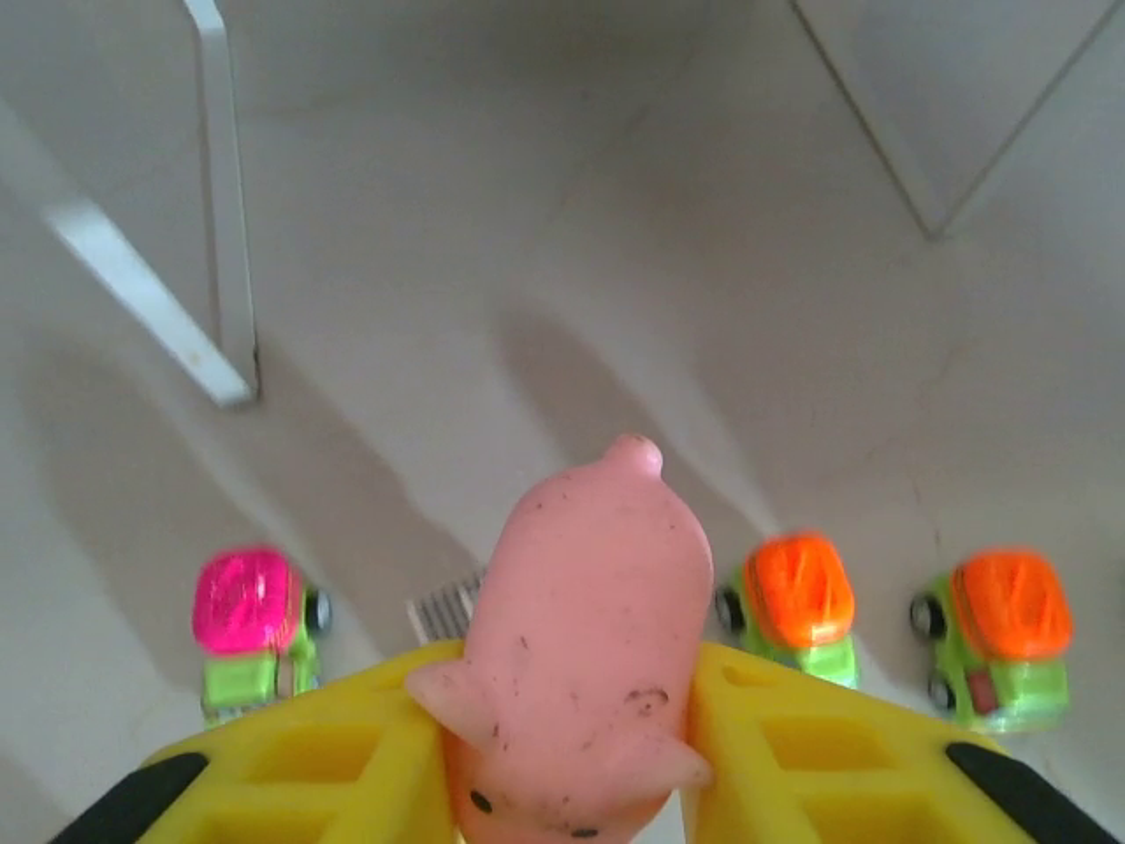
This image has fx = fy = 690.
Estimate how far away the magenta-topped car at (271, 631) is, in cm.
19.1
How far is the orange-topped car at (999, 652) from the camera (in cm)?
18.8
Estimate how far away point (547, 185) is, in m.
0.290
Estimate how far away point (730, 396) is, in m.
0.251
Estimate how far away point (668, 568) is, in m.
0.079
